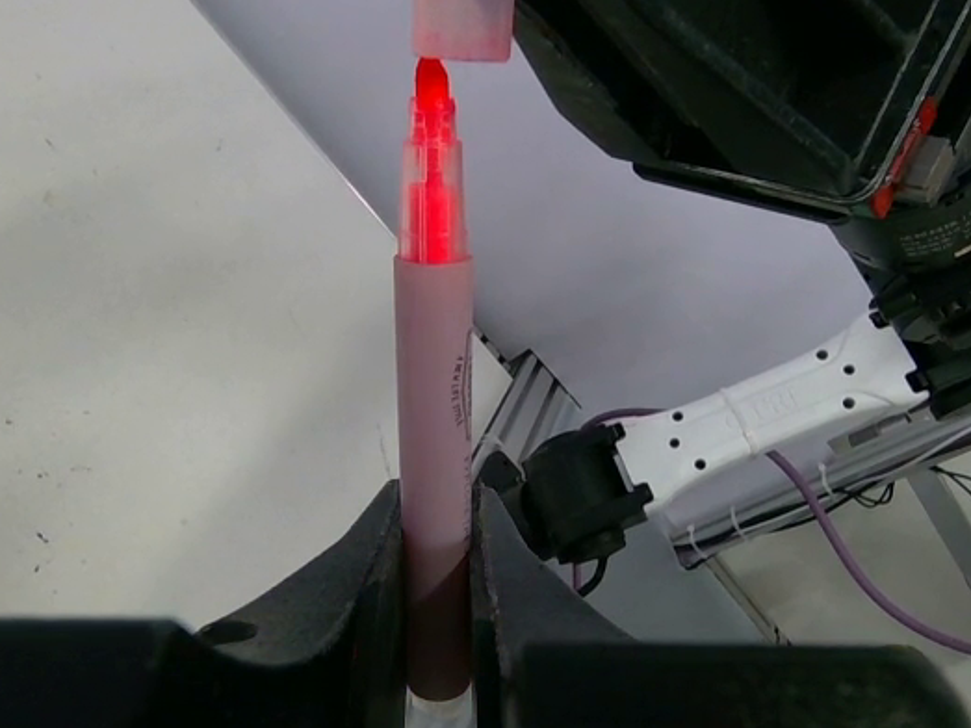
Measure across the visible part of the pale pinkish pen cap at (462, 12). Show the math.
True span ≈ 1.2 cm
Edge pixels: (413, 12), (513, 12)
Apparent span = 513 - 413 = 100 px
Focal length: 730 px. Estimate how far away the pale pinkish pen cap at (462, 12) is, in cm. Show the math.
Depth = focal length × true span / apparent span = 730 × 1.2 / 100 = 8.8 cm
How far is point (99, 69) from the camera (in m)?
0.535
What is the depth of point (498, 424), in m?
0.706
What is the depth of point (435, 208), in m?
0.093
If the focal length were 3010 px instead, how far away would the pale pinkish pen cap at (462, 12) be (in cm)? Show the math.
Depth = focal length × true span / apparent span = 3010 × 1.2 / 100 = 36.1 cm
